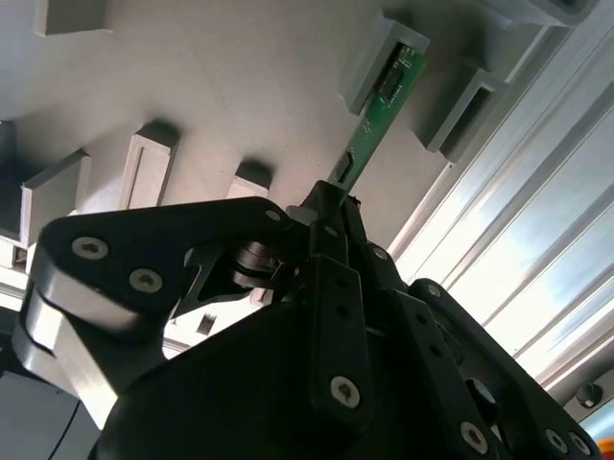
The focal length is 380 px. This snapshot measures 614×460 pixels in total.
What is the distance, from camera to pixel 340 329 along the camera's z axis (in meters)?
0.079

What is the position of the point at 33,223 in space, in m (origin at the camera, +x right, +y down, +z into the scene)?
(-0.118, -0.001, 0.162)

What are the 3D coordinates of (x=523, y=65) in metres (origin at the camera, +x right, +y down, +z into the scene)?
(0.094, -0.070, 0.163)

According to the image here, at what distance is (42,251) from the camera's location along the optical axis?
0.069 metres

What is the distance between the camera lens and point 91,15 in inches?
5.58

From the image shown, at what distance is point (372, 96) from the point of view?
0.149 metres

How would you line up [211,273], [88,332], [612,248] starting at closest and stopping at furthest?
[88,332] < [211,273] < [612,248]

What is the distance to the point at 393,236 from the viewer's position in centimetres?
20.6

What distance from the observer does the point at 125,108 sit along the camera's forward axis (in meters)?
0.171

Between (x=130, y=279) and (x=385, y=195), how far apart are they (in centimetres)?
14.2

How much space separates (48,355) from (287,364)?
0.168 ft

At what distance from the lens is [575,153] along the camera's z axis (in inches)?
7.18

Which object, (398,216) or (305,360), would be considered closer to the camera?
(305,360)

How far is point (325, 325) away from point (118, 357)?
0.130ft

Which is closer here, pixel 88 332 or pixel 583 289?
pixel 88 332

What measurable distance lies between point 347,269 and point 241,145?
102 mm

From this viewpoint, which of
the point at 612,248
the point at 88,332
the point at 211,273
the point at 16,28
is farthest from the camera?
the point at 612,248

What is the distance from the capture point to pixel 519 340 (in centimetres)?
25.3

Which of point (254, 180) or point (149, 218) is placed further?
point (254, 180)

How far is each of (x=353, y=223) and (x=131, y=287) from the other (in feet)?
0.296

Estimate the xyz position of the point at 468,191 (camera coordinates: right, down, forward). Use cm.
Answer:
(8.4, -1.8, 19.5)

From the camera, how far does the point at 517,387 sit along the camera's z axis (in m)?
0.094

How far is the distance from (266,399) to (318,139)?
13.2 cm
